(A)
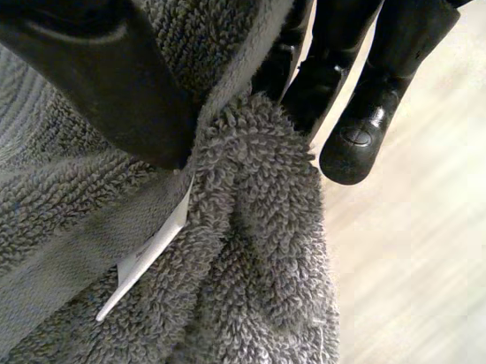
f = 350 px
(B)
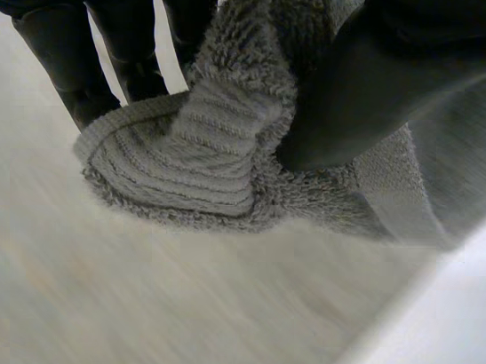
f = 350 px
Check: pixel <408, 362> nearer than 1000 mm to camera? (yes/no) yes
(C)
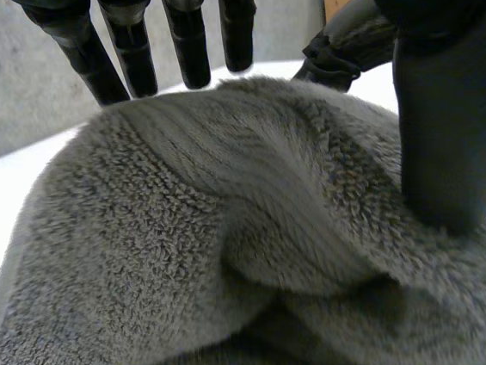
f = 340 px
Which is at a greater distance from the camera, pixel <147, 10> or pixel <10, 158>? pixel <147, 10>
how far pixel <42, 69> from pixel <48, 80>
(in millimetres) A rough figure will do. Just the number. 22
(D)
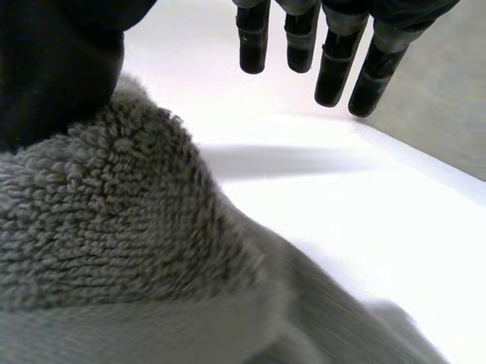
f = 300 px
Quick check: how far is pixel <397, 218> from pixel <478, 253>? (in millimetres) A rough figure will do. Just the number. 87
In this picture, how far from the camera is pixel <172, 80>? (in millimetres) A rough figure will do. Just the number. 587
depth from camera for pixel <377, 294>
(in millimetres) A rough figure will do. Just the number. 241
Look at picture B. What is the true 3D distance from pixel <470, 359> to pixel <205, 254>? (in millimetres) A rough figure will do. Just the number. 402
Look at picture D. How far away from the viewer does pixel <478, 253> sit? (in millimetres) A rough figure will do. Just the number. 332
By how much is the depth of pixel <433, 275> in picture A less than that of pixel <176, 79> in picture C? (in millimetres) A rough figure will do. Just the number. 438
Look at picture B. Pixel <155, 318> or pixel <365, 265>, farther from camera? pixel <365, 265>
